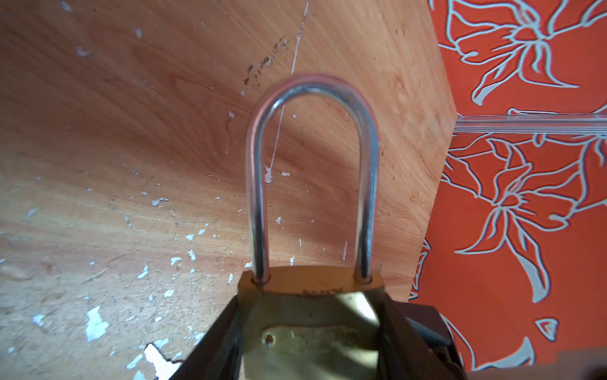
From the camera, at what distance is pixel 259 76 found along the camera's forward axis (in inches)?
6.86

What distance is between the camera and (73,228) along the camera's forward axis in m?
0.11

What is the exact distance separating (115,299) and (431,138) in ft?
1.85

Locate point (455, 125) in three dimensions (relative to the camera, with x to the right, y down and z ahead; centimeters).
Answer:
(42.0, -15.2, 61.0)

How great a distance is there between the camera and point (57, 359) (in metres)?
0.12

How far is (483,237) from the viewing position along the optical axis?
0.57 meters

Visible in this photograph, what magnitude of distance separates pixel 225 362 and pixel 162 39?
159 mm

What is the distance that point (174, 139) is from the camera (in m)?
0.14

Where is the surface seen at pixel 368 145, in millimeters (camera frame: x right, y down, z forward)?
(20, -11, 71)

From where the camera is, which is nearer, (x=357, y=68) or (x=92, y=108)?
(x=92, y=108)

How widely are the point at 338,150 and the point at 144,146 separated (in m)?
0.19

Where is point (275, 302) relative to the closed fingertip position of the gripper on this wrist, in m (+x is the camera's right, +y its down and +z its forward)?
(-0.011, -0.010, -0.017)

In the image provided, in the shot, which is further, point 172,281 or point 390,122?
point 390,122

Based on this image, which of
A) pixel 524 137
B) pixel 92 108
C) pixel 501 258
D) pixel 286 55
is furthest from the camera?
pixel 524 137

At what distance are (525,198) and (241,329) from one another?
73.2 cm

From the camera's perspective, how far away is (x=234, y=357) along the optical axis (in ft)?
0.26

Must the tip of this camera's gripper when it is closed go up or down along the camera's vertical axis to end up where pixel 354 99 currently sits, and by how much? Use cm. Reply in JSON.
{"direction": "up", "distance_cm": 7.6}

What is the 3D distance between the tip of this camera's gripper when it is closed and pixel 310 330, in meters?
0.02

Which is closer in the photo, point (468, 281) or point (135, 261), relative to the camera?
point (135, 261)

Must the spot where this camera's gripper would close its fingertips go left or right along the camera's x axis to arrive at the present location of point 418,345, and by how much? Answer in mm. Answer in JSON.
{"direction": "right", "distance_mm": 35}

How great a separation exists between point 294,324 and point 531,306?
0.68 m

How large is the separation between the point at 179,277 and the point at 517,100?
76.1 centimetres

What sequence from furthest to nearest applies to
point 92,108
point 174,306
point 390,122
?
point 390,122, point 174,306, point 92,108

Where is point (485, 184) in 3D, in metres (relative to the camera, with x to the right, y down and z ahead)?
(0.495, 0.006, 0.598)

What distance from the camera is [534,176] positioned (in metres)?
0.54

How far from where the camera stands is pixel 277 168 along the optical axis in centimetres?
20.1

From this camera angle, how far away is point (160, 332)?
15.3 cm
